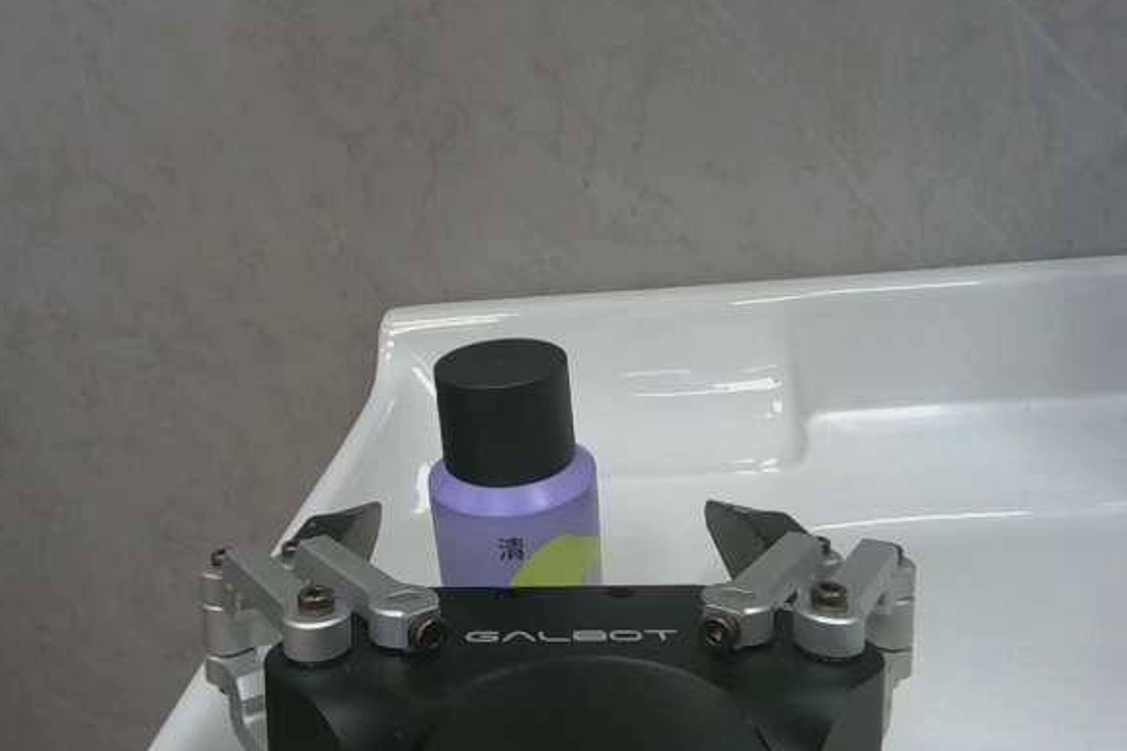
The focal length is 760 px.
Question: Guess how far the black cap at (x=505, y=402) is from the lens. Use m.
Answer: around 0.175 m

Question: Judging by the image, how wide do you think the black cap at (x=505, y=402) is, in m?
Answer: around 0.032 m

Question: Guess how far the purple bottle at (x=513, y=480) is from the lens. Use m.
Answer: around 0.179 m

